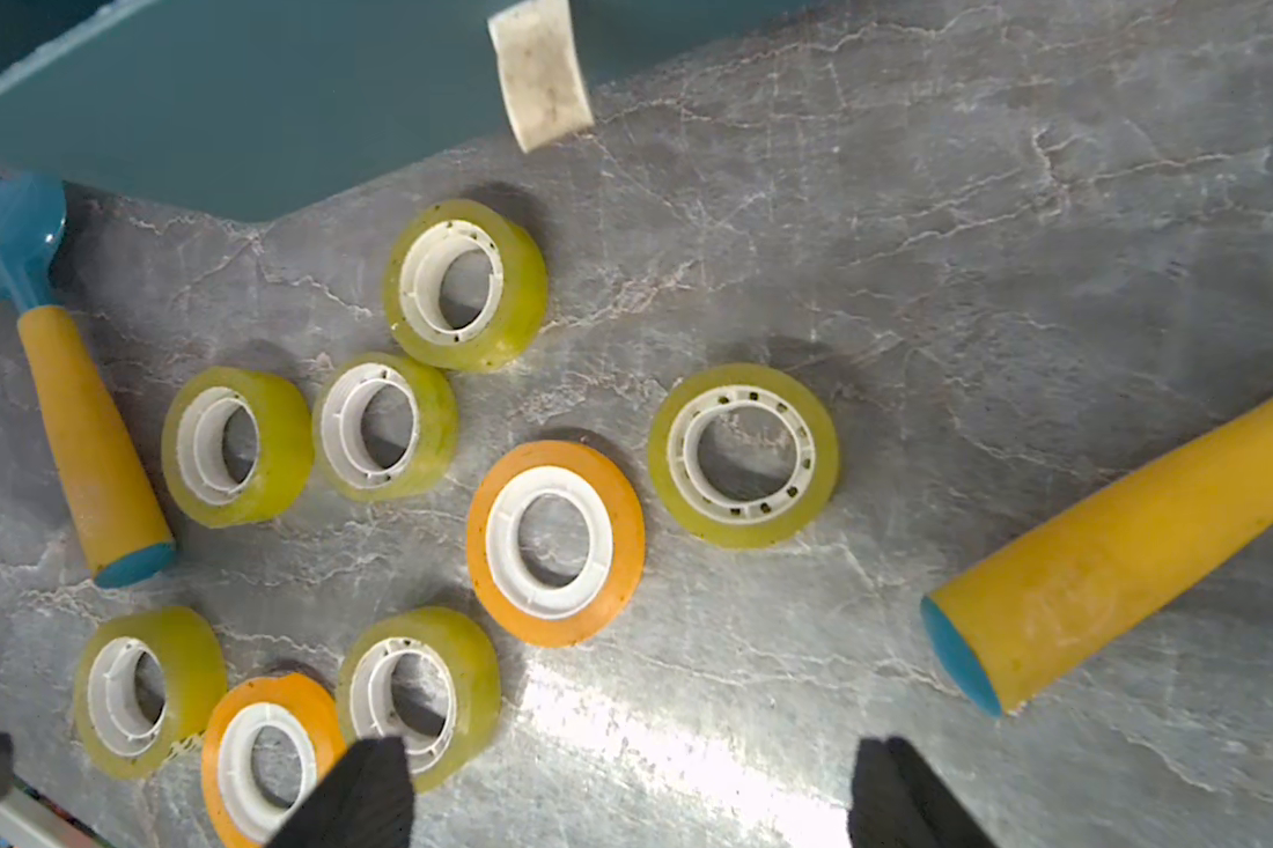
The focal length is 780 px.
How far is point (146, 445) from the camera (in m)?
0.287
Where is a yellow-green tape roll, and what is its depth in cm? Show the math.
Pixel: (457, 233)
Endpoints: (466, 200), (466, 370)
Size in the image = 370 − 200 = 170 px
Actual size ≈ 4.8 cm
Distance from the camera = focal length × actual size ÷ size in the image = 780 × 4.8 ÷ 170 = 22.0 cm
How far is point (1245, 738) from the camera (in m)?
0.175
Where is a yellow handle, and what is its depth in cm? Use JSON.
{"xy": [1067, 589], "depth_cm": 15.7}
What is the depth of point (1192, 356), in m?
0.186
